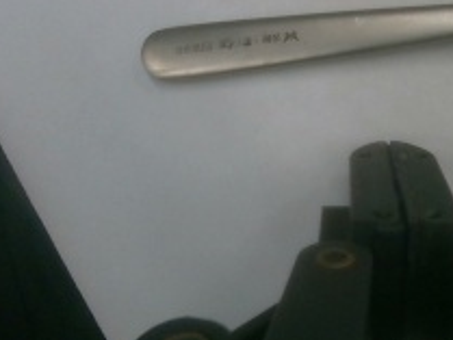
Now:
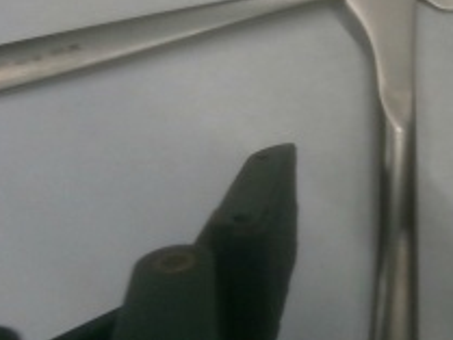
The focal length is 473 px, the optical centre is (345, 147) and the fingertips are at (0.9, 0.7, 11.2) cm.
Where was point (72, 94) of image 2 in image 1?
[276, 89]
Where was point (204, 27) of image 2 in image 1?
[441, 30]
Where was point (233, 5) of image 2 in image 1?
out of view
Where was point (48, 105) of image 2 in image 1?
[248, 98]
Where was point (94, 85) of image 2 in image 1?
[303, 82]
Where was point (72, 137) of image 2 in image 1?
[269, 139]
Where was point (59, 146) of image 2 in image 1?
[253, 147]
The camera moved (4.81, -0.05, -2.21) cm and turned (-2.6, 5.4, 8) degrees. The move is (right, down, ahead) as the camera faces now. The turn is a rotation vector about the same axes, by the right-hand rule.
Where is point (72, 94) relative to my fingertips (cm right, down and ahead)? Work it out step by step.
In image 1: (276, 89)
Lens distortion: small
Corrected for the turn = (276, 89) rotated by (2.6, -5.4, -8) degrees = (220, 79)
Parallax in x = 220 − 72 = 148 px
Pixels from centre = 220 − 345 = -125 px
Depth = (focal length × move right − pixels from centre × move ahead) ÷ parallax = (473 × 4.81 − (-125) × (-2.21)) ÷ 148 = (2275.13 − 276.25) ÷ 148 = 1998.88 ÷ 148 = 13.5 cm
Right of the camera = (x − centre x) × depth ÷ focal length = (72 − 345) × 13.5 ÷ 473 = -7.8 cm
Down from the camera = (y − centre y) × depth ÷ focal length = (94 − 147) × 13.5 ÷ 473 = -1.5 cm
From the fingertips = (right, down, depth) − fingertips = (-7.8, -1.5, 13.5) − (0.9, 0.7, 11.2) = (-8.7, -2.2, 2.3) cm
Between the fingers? no
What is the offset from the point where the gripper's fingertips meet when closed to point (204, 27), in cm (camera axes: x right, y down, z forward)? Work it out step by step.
In image 1: (441, 30)
Lens distortion: small
Corrected for the turn = (441, 30) rotated by (2.6, -5.4, -8) degrees = (378, -1)
Parallax in x = 378 − 204 = 174 px
Pixels from centre = 378 − 345 = 33 px
Depth = (focal length × move right − pixels from centre × move ahead) ÷ parallax = (473 × 4.81 − 33 × (-2.21)) ÷ 174 = (2275.13 − (-72.93)) ÷ 174 = 2348.06 ÷ 174 = 13.5 cm
Right of the camera = (x − centre x) × depth ÷ focal length = (204 − 345) × 13.5 ÷ 473 = -4.0 cm
Down from the camera = (y − centre y) × depth ÷ focal length = (27 − 147) × 13.5 ÷ 473 = -3.4 cm
From the fingertips = (right, down, depth) − fingertips = (-4.0, -3.4, 13.5) − (0.9, 0.7, 11.2) = (-4.9, -4.1, 2.3) cm
Between the fingers? no
